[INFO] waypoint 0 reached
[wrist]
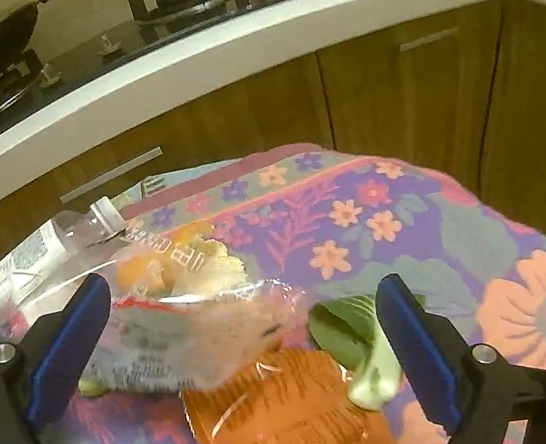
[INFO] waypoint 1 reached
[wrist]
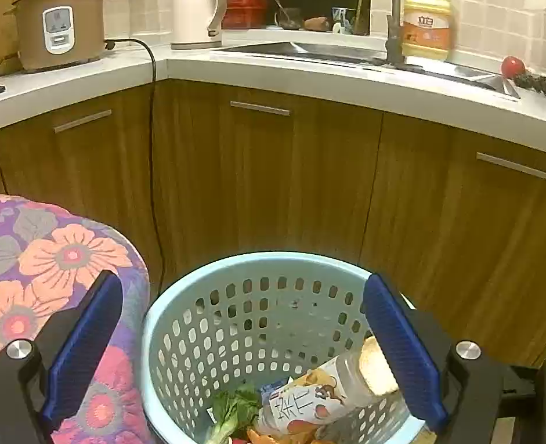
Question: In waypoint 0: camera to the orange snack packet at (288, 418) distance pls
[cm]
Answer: approx. 14.9 centimetres

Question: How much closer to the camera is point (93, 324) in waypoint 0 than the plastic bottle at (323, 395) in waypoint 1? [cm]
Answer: 22.7 centimetres

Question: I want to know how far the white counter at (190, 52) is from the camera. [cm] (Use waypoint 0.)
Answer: approx. 35.2 centimetres

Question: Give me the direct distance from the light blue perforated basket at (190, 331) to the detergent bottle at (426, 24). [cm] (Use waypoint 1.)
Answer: approx. 97.2 centimetres

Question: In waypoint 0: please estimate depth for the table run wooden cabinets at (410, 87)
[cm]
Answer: approx. 51.0 centimetres

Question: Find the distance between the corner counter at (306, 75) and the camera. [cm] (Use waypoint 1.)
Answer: approx. 60.4 centimetres

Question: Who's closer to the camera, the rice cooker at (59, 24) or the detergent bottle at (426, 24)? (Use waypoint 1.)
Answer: the rice cooker

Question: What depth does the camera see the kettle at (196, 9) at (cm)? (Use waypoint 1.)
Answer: approx. 86.2 centimetres

